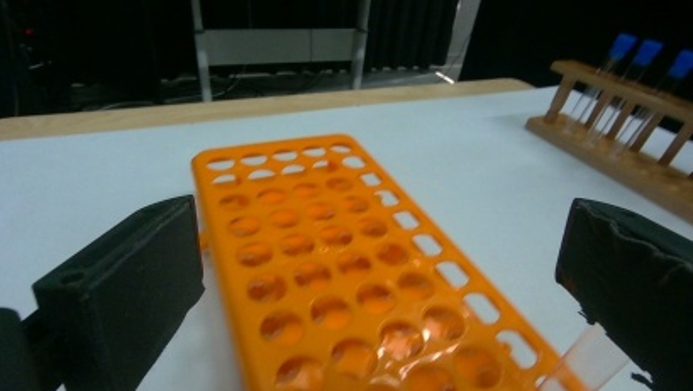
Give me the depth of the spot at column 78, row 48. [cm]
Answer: 157.4 cm
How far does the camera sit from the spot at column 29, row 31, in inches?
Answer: 58.9 in
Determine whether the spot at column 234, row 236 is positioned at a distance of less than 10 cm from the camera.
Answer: no
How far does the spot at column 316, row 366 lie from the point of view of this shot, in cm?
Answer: 14.2 cm
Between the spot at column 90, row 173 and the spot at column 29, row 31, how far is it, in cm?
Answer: 174.6 cm
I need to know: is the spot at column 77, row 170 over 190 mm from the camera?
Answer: yes
